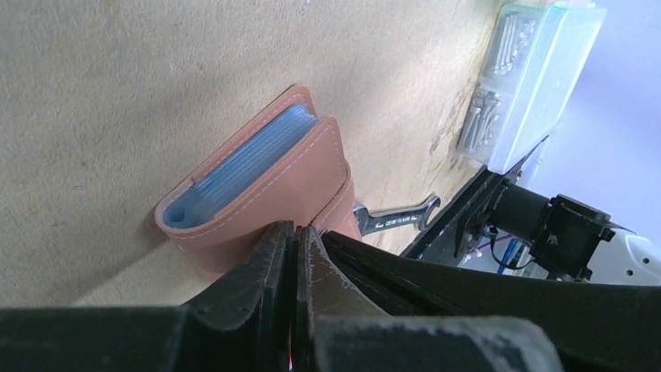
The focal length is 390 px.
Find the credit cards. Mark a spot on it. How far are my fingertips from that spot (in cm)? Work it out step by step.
Where the fingertips would meet: pixel (294, 231), depth: about 14.8 cm
Credit cards: pixel (238, 171), depth: about 14.0 cm
Ahead = object depth - fingertip depth = 14.0 - 14.8 = -0.8 cm
Right of the fingertips: about -2.0 cm
Down from the fingertips: about -2.3 cm
Total distance = sqrt(ahead^2 + right^2 + down^2) = sqrt((-0.8)^2 + (-2.0)^2 + (-2.3)^2) = 3.2 cm
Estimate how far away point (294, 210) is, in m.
0.149
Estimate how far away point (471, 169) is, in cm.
42.5
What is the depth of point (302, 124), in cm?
15.1
